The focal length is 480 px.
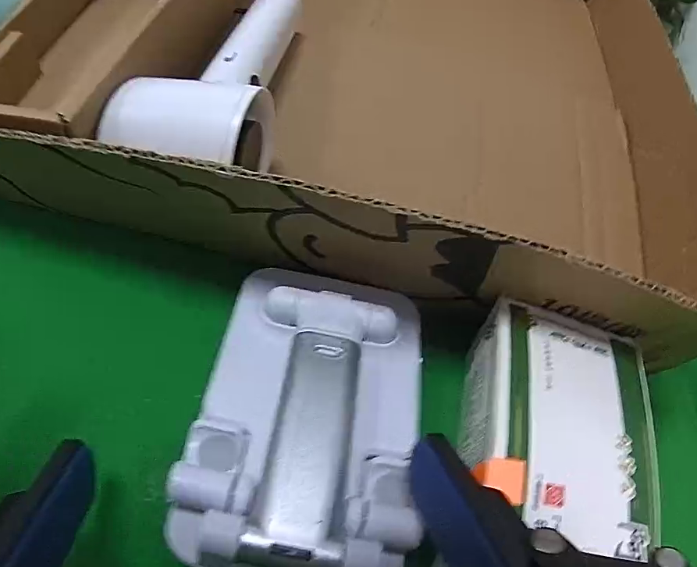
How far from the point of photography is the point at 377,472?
12.5cm

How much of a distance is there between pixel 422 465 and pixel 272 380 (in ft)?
0.179

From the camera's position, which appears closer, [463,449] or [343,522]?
[343,522]

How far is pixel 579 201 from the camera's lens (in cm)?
22.9

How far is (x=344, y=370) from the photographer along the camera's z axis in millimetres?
141

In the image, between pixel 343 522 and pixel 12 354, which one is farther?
pixel 12 354

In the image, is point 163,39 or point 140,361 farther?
point 163,39

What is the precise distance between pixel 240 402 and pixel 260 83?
0.472 feet

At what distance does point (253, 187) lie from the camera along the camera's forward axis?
0.136 m

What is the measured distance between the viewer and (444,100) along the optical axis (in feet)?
0.812

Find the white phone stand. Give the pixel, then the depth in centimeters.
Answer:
(297, 434), 12.3 centimeters

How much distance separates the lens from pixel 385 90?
0.804 ft

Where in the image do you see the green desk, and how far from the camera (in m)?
[32,395], 0.135 m

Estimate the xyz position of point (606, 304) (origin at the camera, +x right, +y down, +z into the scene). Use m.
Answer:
(0.086, 0.005, 0.142)

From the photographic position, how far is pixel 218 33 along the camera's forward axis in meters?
0.243

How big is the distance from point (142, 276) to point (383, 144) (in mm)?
128

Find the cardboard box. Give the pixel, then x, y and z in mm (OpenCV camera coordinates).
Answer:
(485,270), at (43, -4, 147)

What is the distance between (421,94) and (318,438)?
0.641 ft

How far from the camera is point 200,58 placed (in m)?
0.230

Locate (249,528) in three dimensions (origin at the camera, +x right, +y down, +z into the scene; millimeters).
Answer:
(-22, 58, 102)
